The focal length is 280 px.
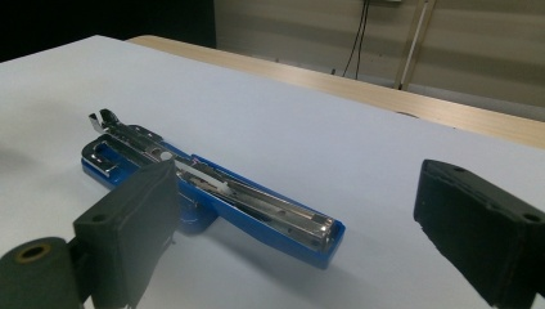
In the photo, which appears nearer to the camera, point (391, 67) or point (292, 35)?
point (391, 67)

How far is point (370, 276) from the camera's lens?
0.16 meters

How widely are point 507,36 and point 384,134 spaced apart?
119.0cm

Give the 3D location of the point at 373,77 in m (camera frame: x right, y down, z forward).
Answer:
(0.494, -0.371, 1.359)

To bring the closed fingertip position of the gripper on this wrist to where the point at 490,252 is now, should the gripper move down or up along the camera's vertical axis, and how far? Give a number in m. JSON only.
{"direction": "down", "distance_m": 0.018}

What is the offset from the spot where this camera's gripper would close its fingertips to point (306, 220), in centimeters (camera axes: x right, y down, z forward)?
(0.9, 2.7, 2.9)

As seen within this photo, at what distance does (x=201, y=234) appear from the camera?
0.594 ft

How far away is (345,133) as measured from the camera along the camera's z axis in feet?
0.88

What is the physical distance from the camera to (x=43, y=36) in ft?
2.36

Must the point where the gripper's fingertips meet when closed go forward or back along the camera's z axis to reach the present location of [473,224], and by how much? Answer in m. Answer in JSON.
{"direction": "back", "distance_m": 0.040}

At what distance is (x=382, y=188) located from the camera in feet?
0.69

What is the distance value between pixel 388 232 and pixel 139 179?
0.16 metres

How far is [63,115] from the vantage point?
11.67 inches

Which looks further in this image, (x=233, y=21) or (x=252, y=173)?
(x=233, y=21)

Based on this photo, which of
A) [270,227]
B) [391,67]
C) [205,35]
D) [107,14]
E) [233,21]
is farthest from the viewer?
[233,21]

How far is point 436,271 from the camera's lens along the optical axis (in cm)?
16.1

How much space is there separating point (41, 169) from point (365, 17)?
129.9 centimetres

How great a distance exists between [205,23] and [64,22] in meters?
0.55

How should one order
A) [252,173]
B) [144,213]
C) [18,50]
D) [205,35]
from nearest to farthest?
[144,213] < [252,173] < [18,50] < [205,35]

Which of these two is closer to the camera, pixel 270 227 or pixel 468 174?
pixel 468 174

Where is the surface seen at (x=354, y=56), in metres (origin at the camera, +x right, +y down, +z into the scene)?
(0.387, -0.461, 1.313)

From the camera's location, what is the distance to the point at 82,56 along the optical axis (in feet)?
1.42

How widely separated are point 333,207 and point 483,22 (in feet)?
4.19

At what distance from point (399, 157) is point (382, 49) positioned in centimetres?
119.9

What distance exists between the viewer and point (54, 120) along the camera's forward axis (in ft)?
0.95

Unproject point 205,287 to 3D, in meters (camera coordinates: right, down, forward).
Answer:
(-0.037, 0.074, 0.154)

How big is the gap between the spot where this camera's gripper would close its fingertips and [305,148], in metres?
0.14
